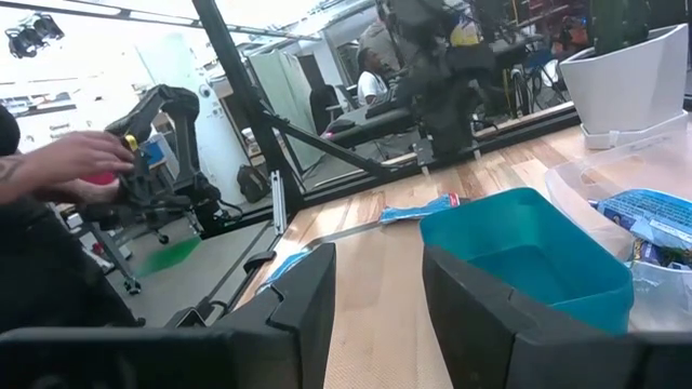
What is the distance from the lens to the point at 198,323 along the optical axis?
0.442 meters

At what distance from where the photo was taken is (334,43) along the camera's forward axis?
385.5 cm

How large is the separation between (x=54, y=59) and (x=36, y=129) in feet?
1.984

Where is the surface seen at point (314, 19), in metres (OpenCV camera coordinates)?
(-0.350, -1.912, 3.786)

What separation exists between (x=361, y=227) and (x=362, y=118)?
0.617 meters

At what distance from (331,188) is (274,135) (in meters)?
0.177

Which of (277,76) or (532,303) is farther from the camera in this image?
(277,76)

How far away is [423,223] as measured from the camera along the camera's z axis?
39.8 cm

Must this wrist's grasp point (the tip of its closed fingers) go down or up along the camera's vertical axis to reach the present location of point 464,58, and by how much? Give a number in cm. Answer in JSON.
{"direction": "up", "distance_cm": 21.9}

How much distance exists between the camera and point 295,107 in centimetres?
372.5

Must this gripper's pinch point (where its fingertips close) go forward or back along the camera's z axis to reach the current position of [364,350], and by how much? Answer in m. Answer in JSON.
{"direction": "forward", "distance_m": 0.235}

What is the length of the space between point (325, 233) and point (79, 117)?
3421 millimetres

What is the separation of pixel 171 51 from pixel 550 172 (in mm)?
3782

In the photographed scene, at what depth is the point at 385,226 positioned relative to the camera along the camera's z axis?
58.0 centimetres

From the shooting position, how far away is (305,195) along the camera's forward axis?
82.8 centimetres

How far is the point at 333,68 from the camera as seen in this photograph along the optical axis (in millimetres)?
3941

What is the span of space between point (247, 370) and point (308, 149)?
31.98 inches

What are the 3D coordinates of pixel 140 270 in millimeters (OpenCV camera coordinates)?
(-1889, 683, 3187)

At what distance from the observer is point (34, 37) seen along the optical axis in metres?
2.715

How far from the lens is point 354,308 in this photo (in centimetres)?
41.1

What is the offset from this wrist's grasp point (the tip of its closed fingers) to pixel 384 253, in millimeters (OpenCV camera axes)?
(44, 63, 394)

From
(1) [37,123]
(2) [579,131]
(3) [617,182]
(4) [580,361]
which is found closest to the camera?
(4) [580,361]

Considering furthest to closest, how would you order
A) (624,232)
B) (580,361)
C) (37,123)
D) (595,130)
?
(37,123) → (595,130) → (624,232) → (580,361)

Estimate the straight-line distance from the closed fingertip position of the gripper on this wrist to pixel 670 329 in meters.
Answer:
0.274

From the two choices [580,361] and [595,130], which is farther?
[595,130]

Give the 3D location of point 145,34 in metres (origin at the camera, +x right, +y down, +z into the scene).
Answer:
(-1.899, -1.533, 3.281)

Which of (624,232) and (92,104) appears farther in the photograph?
(92,104)
